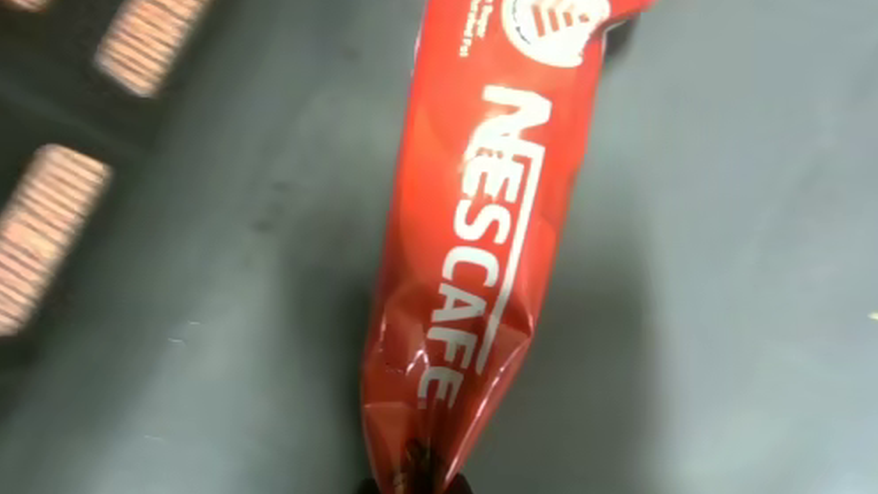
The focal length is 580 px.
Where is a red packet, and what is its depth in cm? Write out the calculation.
Location: (510, 48)
Opposite edges: (389, 216), (549, 274)
Span in pixels = sqrt((549 - 389)^2 + (274 - 216)^2) = 170 px
Physical span: about 2.6 cm
Depth = focal length * physical span / span in pixels = 580 * 2.6 / 170 = 8.9 cm
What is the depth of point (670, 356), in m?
0.104
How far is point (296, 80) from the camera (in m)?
0.094
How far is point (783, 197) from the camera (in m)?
0.105
